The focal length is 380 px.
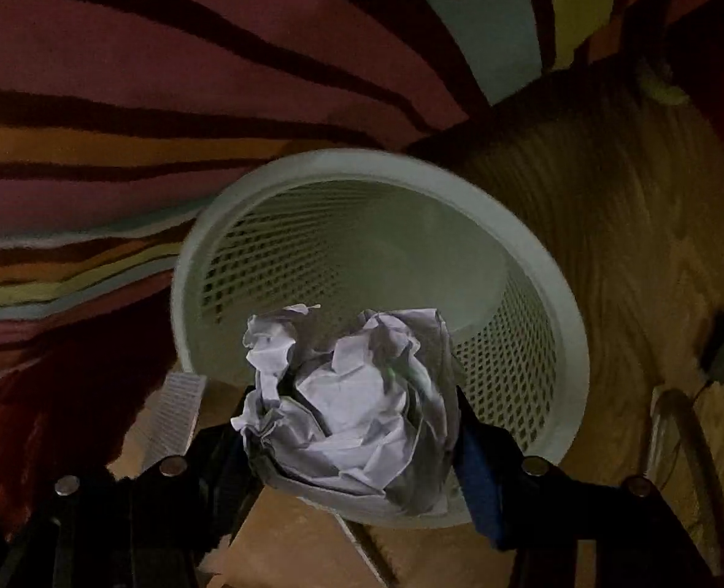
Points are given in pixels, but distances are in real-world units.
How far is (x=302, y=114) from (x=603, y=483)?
55.5cm

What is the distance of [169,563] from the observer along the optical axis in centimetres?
4.6

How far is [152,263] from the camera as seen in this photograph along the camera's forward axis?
233 millimetres

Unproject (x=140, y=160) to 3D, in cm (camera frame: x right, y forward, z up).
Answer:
(-7.2, 10.2, 4.4)

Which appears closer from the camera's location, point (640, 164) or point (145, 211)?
point (145, 211)

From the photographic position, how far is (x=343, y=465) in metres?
0.10

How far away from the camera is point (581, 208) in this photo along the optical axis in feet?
1.07

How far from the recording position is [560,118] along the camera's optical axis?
30.7 cm

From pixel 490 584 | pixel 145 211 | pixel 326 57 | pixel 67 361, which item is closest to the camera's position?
pixel 326 57

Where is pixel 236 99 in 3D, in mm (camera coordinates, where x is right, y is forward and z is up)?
(-37, 97, 58)

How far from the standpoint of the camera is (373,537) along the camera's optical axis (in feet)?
1.93

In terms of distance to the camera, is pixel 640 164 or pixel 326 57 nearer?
pixel 326 57

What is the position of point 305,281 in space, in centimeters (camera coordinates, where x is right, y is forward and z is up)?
(-5.1, 33.5, 1.2)

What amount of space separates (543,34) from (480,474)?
0.489ft

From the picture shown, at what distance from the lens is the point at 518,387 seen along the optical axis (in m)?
0.24

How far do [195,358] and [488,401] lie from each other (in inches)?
8.61

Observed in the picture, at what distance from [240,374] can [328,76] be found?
231mm

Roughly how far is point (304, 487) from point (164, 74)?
0.381ft

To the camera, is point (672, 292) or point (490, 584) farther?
point (490, 584)

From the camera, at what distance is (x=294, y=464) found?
0.10 meters

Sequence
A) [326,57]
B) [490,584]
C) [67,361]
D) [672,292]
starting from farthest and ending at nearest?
[490,584], [672,292], [67,361], [326,57]

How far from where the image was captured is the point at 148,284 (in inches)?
11.13

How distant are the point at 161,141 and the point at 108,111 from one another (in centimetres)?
2.6
